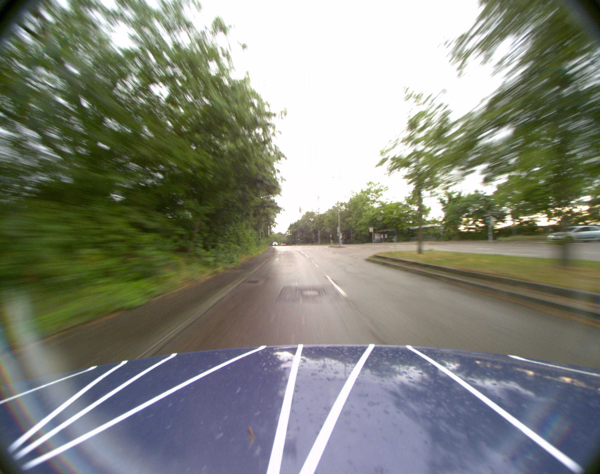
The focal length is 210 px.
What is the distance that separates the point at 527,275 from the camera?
256 inches

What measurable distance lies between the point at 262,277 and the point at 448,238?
113 ft

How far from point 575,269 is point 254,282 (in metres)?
10.8

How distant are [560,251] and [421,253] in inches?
241

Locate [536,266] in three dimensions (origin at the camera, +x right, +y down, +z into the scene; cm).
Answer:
(892, 100, 797)

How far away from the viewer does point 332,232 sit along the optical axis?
66.2 meters

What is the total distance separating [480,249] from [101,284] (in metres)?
26.2

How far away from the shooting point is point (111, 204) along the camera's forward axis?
6252mm

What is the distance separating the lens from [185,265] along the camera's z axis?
874cm

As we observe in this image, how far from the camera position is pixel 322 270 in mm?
12146

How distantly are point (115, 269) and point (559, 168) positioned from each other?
11888 mm

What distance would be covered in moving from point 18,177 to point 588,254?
957 inches

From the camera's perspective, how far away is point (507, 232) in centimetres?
2930

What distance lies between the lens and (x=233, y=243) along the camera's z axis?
15.7 metres

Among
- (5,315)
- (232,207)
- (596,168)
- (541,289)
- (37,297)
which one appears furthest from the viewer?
(232,207)

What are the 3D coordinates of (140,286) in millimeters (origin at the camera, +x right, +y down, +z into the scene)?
(-4175, 1220, 5486)

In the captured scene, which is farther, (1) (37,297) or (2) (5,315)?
(1) (37,297)

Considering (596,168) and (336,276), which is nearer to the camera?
(596,168)

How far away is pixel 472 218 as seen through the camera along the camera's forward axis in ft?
102

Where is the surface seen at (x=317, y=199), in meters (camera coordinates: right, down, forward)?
(5.74, -13.93, 73.87)

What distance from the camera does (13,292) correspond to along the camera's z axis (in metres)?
3.65

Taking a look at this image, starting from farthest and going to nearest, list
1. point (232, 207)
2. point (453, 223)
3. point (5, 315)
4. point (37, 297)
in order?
1. point (453, 223)
2. point (232, 207)
3. point (37, 297)
4. point (5, 315)

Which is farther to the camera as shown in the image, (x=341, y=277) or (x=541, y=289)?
(x=341, y=277)
